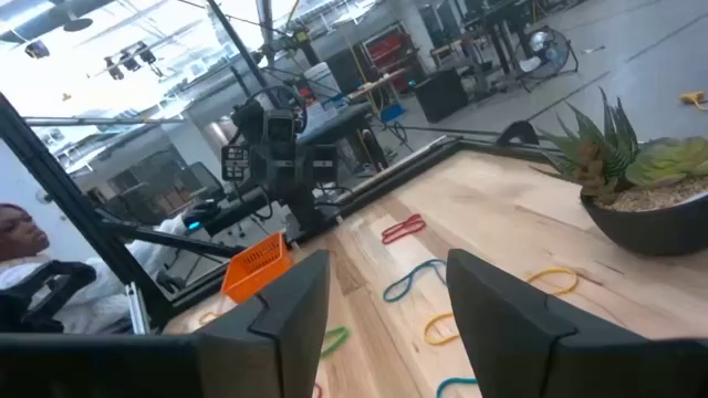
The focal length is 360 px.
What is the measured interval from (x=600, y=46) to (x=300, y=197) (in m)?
4.751

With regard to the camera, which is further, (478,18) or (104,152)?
(478,18)

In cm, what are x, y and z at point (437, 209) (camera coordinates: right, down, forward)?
(13.3, 1.2, 58.8)

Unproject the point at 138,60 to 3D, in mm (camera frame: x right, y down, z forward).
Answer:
(-2274, -1484, 3723)

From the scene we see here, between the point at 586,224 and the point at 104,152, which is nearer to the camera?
the point at 586,224

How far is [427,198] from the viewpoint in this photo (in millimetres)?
645

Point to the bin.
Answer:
(257, 269)

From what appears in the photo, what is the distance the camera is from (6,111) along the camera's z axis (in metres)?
0.615

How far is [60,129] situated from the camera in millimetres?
3637

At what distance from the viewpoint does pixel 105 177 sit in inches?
151.09

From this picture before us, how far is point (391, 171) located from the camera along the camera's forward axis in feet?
2.731

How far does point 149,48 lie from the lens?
3.731 m

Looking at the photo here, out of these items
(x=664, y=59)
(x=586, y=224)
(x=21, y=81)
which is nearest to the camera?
(x=586, y=224)

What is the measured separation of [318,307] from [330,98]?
1.444m

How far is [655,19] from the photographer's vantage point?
3.953m

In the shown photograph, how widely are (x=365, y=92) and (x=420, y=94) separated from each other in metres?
0.685

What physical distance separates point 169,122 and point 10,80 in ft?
4.554

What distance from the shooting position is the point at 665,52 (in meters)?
3.124
